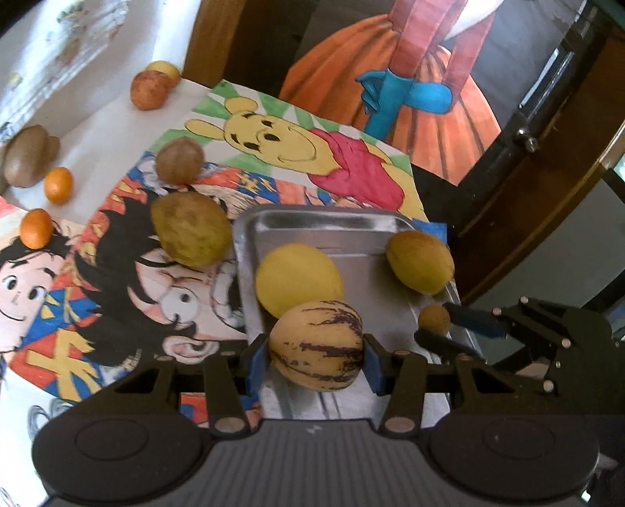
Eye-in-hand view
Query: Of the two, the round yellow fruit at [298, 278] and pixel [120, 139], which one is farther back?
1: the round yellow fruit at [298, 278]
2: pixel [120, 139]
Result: 2: pixel [120, 139]
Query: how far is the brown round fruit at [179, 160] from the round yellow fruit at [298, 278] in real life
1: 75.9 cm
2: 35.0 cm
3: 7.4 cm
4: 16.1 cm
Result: 4: 16.1 cm
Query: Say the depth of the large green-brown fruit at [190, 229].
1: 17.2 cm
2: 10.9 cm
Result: 1: 17.2 cm
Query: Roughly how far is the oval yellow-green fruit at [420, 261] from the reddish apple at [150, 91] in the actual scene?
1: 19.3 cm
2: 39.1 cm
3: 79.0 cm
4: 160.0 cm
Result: 2: 39.1 cm
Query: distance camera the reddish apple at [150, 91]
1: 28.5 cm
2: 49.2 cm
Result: 1: 28.5 cm
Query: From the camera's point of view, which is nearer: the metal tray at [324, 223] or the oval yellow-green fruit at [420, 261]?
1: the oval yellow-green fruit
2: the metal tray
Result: 1: the oval yellow-green fruit
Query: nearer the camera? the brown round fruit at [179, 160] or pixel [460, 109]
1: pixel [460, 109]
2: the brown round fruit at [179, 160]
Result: 2: the brown round fruit at [179, 160]
